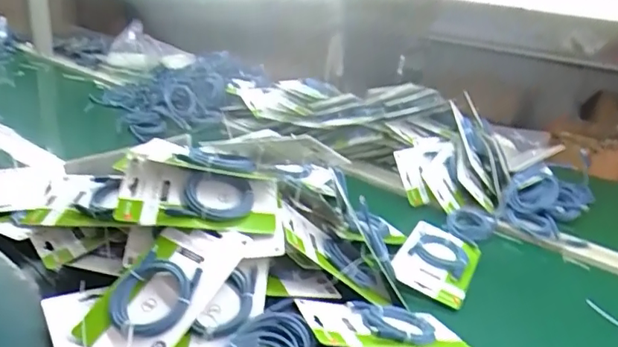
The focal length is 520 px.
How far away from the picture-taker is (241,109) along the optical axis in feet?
4.274

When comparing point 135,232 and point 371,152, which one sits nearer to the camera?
point 135,232

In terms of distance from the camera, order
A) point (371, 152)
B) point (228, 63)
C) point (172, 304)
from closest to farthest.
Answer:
1. point (172, 304)
2. point (371, 152)
3. point (228, 63)

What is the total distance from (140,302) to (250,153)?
0.736 feet

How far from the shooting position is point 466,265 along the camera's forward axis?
0.738m

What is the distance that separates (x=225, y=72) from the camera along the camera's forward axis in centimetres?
144.2

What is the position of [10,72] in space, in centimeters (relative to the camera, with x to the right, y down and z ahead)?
(-90.5, -30.5, 158.7)

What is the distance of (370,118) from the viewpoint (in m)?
1.067

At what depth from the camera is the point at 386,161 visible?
1117 millimetres

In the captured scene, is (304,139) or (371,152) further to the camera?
(371,152)

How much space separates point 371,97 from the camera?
1.085 m

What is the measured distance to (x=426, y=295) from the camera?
67.8cm

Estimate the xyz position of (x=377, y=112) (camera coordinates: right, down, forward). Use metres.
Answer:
(0.140, -0.125, 1.064)

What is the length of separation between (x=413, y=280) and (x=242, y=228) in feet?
0.839

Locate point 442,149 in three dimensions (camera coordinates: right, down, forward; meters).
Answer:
(0.253, -0.046, 0.991)

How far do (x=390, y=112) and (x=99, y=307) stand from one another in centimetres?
68.1

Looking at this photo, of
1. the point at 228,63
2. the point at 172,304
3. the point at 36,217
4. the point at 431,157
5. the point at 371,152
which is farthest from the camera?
the point at 228,63

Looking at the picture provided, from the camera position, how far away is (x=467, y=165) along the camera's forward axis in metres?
0.950

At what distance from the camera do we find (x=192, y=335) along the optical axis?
53.1cm

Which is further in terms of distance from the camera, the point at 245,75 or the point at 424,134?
the point at 245,75

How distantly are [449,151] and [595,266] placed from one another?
0.319m

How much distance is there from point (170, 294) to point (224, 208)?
4.58 inches

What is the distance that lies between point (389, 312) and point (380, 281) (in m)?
0.068
